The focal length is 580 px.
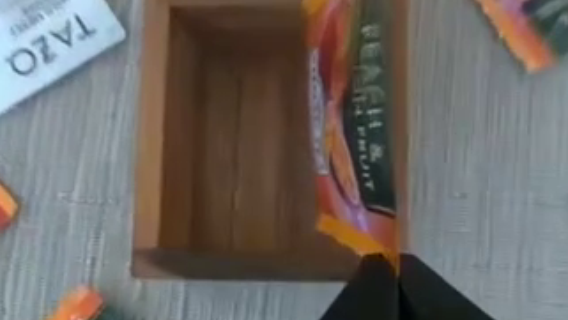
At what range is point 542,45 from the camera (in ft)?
0.688

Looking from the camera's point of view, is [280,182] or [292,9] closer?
[292,9]

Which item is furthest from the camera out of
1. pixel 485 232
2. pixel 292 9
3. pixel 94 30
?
pixel 94 30

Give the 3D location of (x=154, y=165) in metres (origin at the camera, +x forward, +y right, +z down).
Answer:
(0.167, -0.036, 0.002)

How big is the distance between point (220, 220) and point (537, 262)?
115 millimetres

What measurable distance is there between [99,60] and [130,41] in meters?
0.014

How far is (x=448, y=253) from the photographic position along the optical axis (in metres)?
0.203

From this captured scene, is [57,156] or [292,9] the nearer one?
[292,9]

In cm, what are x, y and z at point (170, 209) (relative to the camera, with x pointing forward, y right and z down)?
(17.5, -3.4, 1.5)

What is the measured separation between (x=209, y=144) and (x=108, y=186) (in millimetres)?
41

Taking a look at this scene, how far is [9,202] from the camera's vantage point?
0.715 feet

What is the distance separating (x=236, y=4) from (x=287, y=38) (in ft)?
0.095

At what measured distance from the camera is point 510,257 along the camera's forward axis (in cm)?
20.1

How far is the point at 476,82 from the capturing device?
8.37 inches

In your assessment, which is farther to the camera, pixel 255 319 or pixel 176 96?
pixel 255 319

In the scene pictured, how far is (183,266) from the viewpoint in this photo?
0.511 feet

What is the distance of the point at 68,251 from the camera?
8.46 inches

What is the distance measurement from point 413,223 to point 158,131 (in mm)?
96

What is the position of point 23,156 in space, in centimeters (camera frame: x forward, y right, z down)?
(22.3, -9.7, -0.1)

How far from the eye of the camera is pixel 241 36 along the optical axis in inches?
7.85

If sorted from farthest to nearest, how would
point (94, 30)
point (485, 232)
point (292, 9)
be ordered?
point (94, 30) > point (485, 232) > point (292, 9)

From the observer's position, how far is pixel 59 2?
227 mm

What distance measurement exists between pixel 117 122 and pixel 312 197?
79 millimetres
